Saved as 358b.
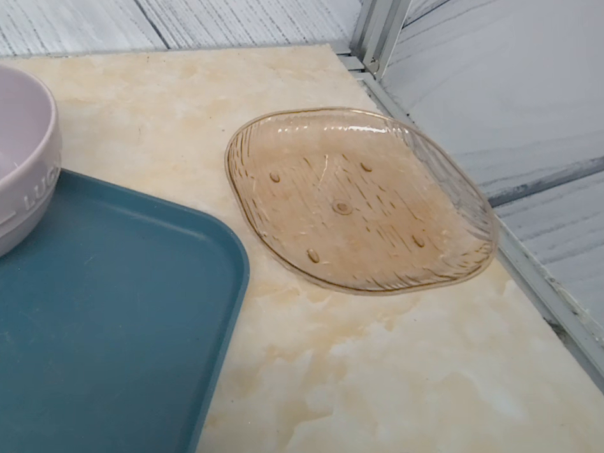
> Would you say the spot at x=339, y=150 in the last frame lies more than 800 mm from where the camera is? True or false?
False.
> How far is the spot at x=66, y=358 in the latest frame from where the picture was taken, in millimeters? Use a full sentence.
The spot at x=66, y=358 in the latest frame has a depth from the camera of 168 mm.
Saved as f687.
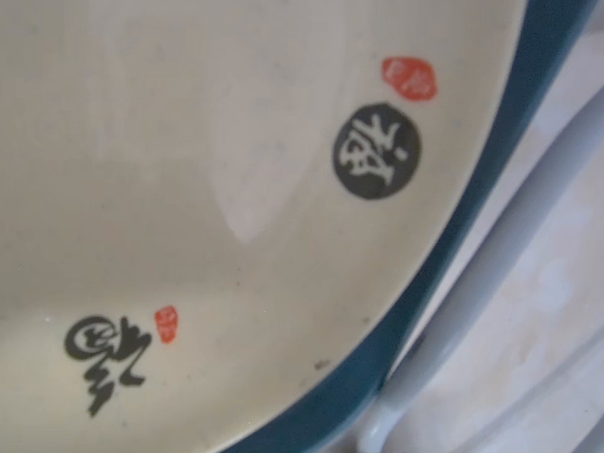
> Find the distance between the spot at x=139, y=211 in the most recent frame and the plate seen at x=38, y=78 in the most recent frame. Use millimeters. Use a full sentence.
A straight line from the spot at x=139, y=211 in the most recent frame to the plate seen at x=38, y=78 in the most recent frame would be 30 mm long.
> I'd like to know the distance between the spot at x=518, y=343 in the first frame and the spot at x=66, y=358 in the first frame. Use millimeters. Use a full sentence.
The distance from the spot at x=518, y=343 in the first frame to the spot at x=66, y=358 in the first frame is 219 mm.
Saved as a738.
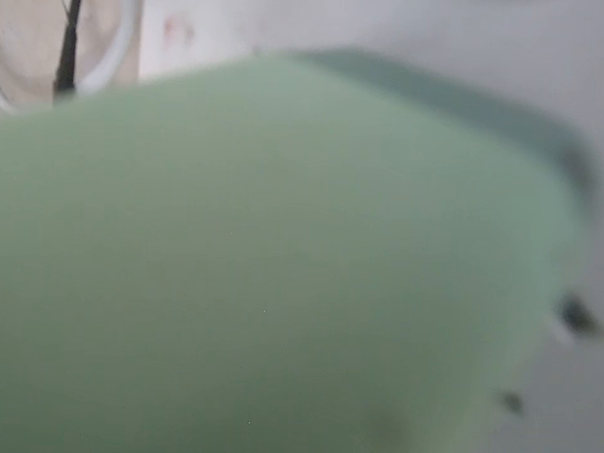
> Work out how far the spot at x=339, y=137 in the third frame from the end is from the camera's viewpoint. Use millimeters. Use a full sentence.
The depth of the spot at x=339, y=137 in the third frame from the end is 319 mm.
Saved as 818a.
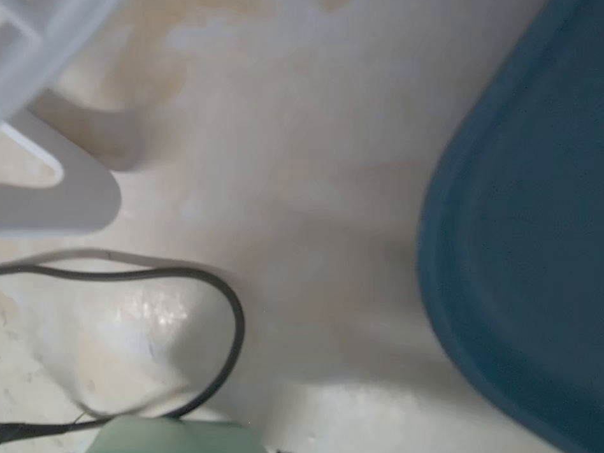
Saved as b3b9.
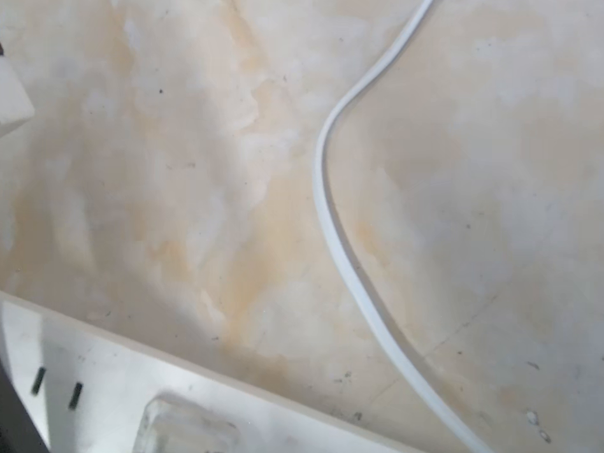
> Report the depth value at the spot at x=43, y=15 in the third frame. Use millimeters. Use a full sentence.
Measured from the camera, the spot at x=43, y=15 in the third frame is 105 mm away.
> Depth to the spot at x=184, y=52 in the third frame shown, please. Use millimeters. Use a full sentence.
The camera is separated from the spot at x=184, y=52 in the third frame shown by 83 mm.
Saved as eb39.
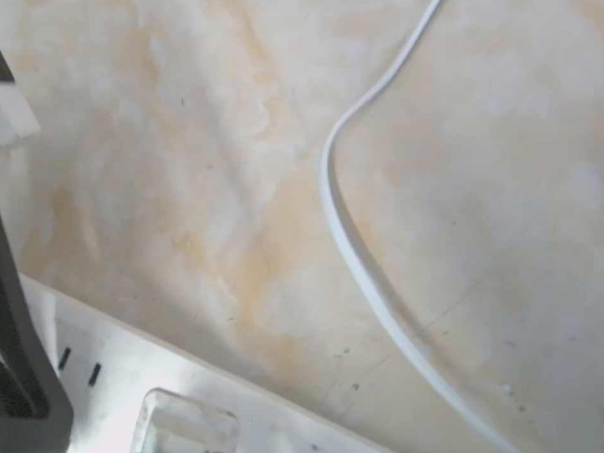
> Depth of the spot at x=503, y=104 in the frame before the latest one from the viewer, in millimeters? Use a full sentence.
The estimated depth of the spot at x=503, y=104 in the frame before the latest one from the camera is 175 mm.
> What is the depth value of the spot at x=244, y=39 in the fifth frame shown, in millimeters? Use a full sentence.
Measured from the camera, the spot at x=244, y=39 in the fifth frame shown is 167 mm away.
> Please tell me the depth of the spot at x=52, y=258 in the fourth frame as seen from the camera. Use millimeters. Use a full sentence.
From the lens, the spot at x=52, y=258 in the fourth frame is about 112 mm away.
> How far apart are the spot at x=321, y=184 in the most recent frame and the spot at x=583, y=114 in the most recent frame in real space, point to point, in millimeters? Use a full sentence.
The distance of the spot at x=321, y=184 in the most recent frame from the spot at x=583, y=114 in the most recent frame is about 101 mm.
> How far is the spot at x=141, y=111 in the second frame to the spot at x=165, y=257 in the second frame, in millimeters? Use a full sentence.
Between the spot at x=141, y=111 in the second frame and the spot at x=165, y=257 in the second frame, the distance is 28 mm.
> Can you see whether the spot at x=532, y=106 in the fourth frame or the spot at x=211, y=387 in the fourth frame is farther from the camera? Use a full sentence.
Comparing the spot at x=211, y=387 in the fourth frame and the spot at x=532, y=106 in the fourth frame, the more distant object is the spot at x=211, y=387 in the fourth frame.
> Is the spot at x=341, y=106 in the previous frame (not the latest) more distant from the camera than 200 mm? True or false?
False.
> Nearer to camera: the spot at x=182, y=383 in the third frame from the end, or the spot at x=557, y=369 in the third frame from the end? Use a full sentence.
Between the spot at x=182, y=383 in the third frame from the end and the spot at x=557, y=369 in the third frame from the end, the one closer to the camera is the spot at x=557, y=369 in the third frame from the end.
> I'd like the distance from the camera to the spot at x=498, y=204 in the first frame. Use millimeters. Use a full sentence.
Measured from the camera, the spot at x=498, y=204 in the first frame is 389 mm away.
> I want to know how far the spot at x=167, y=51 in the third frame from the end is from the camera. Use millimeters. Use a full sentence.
Seen from the camera, the spot at x=167, y=51 in the third frame from the end lies at a depth of 85 mm.
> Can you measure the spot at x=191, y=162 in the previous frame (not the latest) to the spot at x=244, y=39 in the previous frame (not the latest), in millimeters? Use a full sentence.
The estimated distance from the spot at x=244, y=39 in the previous frame (not the latest) to the spot at x=191, y=162 in the previous frame (not the latest) is 51 mm.
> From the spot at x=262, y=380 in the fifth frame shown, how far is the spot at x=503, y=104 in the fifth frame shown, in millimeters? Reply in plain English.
Straight-line distance, the spot at x=262, y=380 in the fifth frame shown to the spot at x=503, y=104 in the fifth frame shown: 123 mm.
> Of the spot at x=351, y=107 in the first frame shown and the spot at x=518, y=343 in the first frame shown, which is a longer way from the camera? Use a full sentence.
Comparing the spot at x=518, y=343 in the first frame shown and the spot at x=351, y=107 in the first frame shown, the more distant object is the spot at x=351, y=107 in the first frame shown.
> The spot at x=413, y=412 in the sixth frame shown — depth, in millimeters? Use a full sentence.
The distance from the camera to the spot at x=413, y=412 in the sixth frame shown is 171 mm.
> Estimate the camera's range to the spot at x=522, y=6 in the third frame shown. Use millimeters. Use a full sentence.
Measured from the camera, the spot at x=522, y=6 in the third frame shown is 54 mm away.
